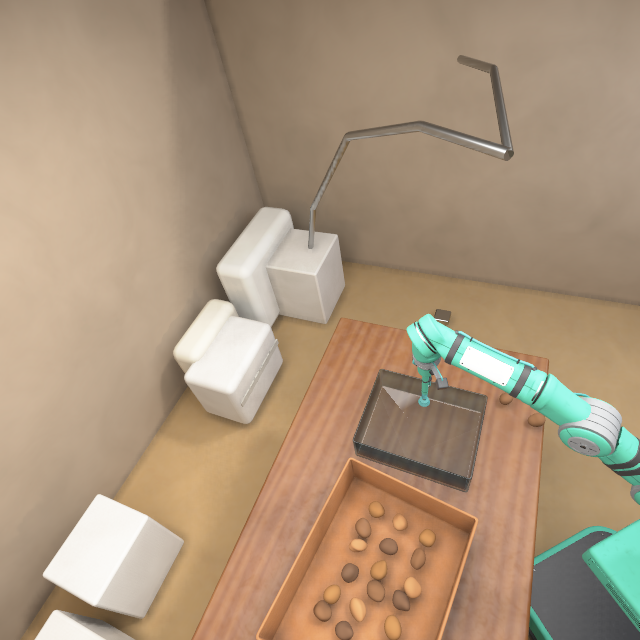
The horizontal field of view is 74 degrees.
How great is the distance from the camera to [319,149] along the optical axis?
2.655m

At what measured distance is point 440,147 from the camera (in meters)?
2.359

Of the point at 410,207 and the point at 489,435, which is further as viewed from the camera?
the point at 410,207

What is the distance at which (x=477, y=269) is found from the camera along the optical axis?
2894 mm

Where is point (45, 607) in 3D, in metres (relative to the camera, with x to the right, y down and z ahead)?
(-1.310, 1.372, 2.021)

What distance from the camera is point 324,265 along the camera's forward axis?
8.728 feet

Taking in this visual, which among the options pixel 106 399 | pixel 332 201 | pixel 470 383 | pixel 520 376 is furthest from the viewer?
pixel 332 201

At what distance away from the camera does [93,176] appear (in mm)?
1843

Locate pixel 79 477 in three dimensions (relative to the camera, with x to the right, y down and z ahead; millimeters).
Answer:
(-1183, 775, 2084)

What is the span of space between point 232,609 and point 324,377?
2.836 ft

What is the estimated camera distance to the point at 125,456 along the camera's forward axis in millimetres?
2349

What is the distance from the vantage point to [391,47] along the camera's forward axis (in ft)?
6.818

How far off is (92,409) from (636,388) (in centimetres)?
283.7

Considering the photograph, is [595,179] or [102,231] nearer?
[102,231]

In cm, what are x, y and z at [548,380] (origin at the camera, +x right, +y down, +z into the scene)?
(47.4, 12.6, 87.9)

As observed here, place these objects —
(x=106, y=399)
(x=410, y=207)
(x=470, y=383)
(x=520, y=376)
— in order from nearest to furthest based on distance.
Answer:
(x=520, y=376), (x=470, y=383), (x=106, y=399), (x=410, y=207)

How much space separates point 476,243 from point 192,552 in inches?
94.88

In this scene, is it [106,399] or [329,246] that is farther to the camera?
[329,246]

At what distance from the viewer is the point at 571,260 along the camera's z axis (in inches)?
101.49

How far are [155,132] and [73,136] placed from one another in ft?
1.530

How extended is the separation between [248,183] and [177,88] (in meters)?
0.835

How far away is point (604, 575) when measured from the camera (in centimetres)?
106.3

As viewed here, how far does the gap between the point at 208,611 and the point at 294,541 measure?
32.2cm
